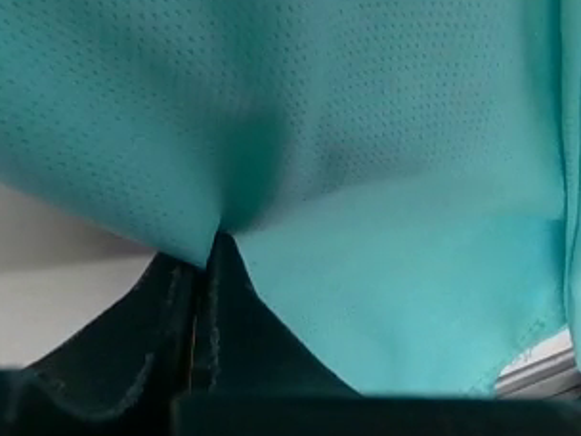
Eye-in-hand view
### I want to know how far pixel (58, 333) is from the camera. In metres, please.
Pixel (58, 333) sits about 0.156 metres away.

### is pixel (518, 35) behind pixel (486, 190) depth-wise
No.

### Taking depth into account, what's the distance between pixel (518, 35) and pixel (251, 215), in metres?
That's roughly 0.057 metres.

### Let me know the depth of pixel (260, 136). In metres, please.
It's roughly 0.121 metres from the lens.

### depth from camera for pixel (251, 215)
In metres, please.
That's 0.137 metres.

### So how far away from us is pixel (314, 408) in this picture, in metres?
It's about 0.033 metres away.

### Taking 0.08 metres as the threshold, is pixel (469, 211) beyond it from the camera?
Yes.

